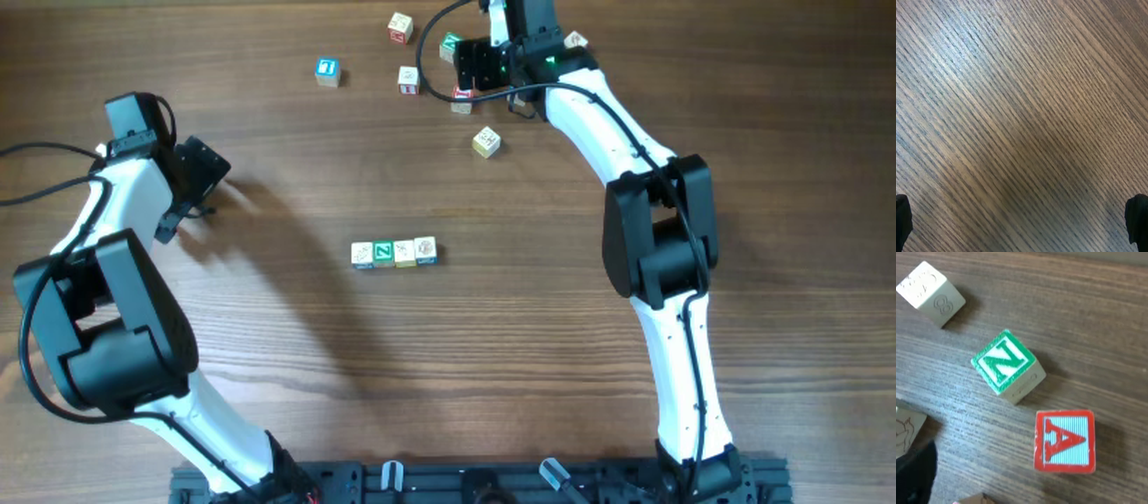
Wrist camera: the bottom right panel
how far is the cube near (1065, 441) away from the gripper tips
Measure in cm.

2.8 centimetres

